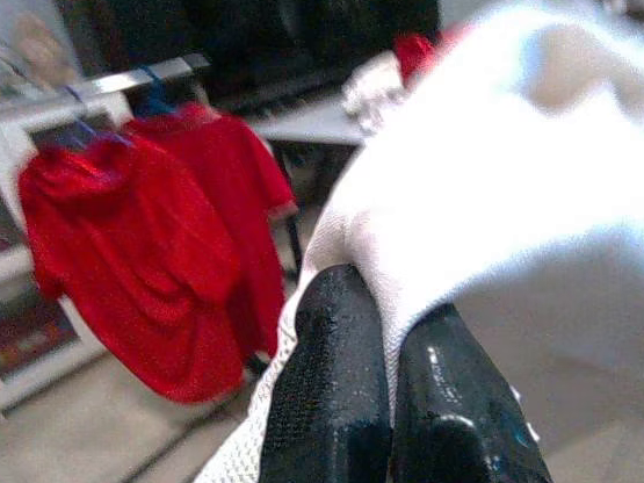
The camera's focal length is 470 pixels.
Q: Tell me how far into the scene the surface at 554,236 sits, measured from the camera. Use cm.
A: about 7.9 centimetres
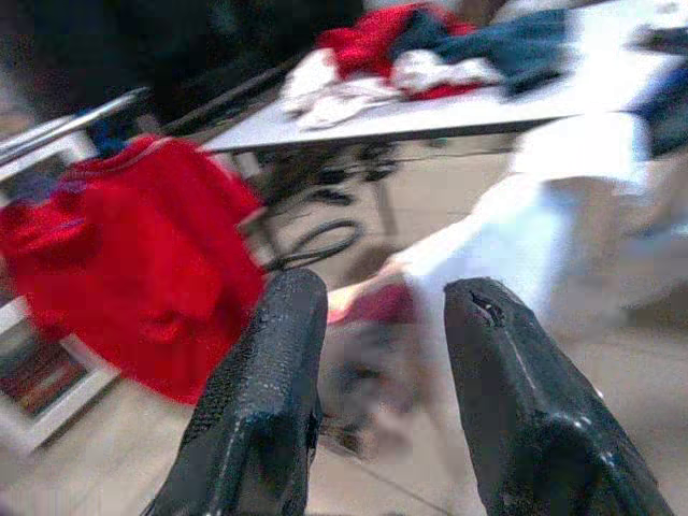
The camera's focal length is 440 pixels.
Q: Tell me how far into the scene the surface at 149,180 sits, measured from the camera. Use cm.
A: about 90.5 centimetres
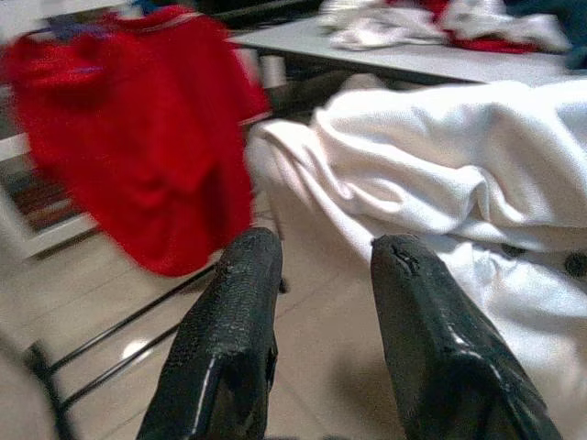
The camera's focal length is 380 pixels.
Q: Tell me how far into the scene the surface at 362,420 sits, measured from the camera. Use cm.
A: about 83.2 centimetres
